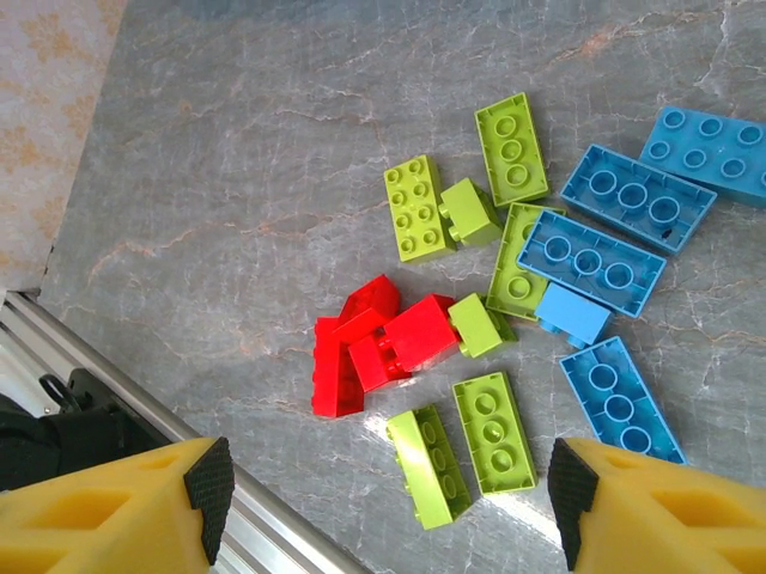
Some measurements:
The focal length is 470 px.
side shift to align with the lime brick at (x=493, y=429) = 0.06 metres to the right.
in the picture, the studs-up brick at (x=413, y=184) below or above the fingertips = Above.
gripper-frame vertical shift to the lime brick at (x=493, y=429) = 0.12 metres down.
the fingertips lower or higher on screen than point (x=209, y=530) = Higher.
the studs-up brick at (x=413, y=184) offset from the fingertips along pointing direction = 0.23 metres.
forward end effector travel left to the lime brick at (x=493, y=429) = 0.14 metres.
